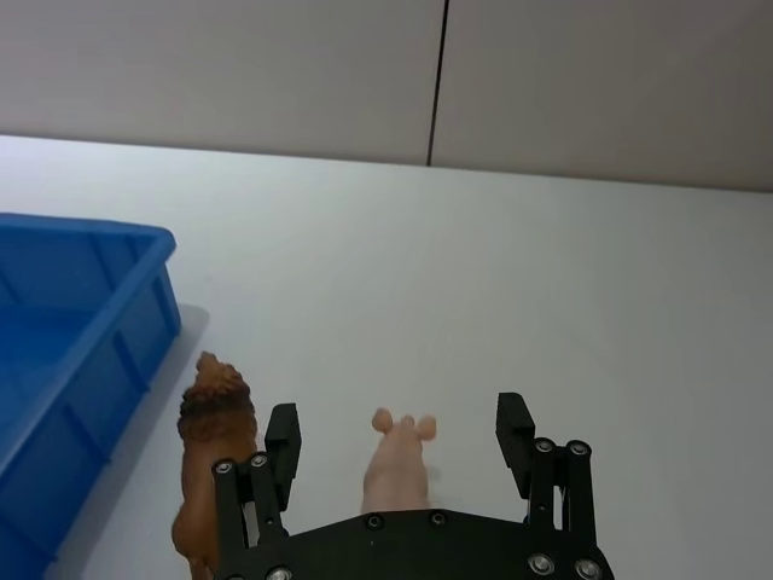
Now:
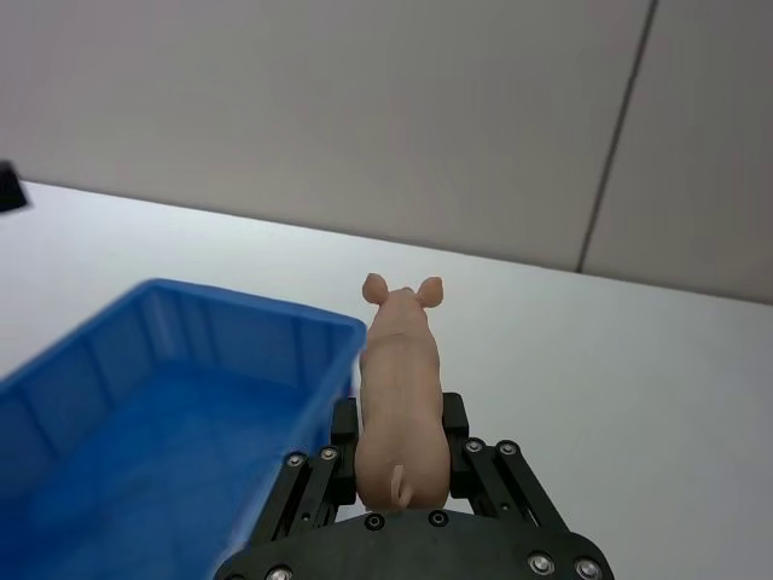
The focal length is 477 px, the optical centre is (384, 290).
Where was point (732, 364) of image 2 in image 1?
[560, 236]
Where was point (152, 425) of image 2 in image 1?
out of view
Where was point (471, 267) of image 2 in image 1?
[318, 170]
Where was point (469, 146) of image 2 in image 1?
[296, 35]
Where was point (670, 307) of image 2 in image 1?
[511, 191]
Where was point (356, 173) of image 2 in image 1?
[179, 75]
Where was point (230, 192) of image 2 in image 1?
[32, 109]
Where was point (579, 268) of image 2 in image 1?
[428, 161]
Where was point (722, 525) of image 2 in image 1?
[536, 376]
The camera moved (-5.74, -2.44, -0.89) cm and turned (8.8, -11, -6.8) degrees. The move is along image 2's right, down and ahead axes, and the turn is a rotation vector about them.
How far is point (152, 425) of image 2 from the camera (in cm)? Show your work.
In image 1: out of view, so can't triangulate
Depth ≈ 32.5 cm
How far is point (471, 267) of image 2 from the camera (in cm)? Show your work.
In image 1: (318, 170)
Lens distortion: small
With the camera's turn undone = (318, 170) rotated by (-8.8, 11, 6.8) degrees = (420, 245)
Disparity in x = 420 - 471 = -51 px
Pixels from centre = 420 - 384 = 36 px
Depth = (focal length * move right - pixels from centre * move ahead) / disparity = (477 * (-5.74) - 36 * (-0.89)) / (-51) = (-2737.98 - (-32.04)) / (-51) = -2705.94 / (-51) = 53.1 cm
